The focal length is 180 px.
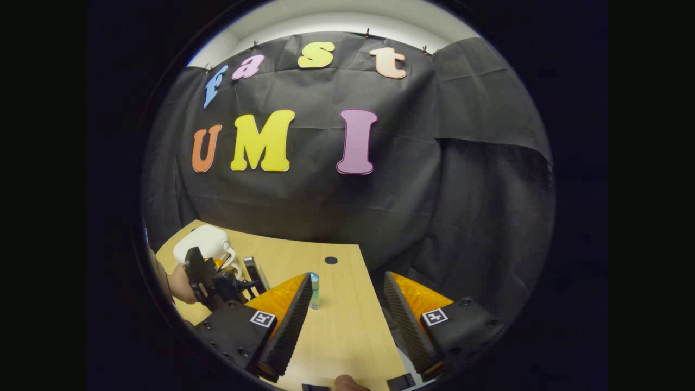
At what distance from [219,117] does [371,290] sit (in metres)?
1.170

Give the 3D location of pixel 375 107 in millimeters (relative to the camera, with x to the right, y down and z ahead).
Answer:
(117, -463, 658)

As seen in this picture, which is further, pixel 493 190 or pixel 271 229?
pixel 271 229

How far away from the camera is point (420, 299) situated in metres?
0.088

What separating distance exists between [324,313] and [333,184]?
0.553m

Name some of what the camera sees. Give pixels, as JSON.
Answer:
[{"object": "suitcase", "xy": [202, 242]}, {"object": "teal bottle", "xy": [313, 283]}]

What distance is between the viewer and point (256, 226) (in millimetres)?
759

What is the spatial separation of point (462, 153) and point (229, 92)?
1.280 meters

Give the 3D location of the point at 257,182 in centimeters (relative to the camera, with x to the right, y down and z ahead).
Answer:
(-41.6, -8.1, 68.8)

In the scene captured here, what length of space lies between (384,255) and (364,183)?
0.455 meters

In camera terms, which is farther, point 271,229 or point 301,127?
point 271,229

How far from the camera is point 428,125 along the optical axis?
2.403 ft

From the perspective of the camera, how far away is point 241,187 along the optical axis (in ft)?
2.273

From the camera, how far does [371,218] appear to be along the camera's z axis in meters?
0.800

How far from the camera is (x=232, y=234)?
2.324 ft

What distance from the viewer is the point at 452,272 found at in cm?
68.7

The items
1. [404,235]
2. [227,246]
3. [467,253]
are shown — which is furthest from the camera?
[404,235]

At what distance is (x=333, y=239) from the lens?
808 millimetres
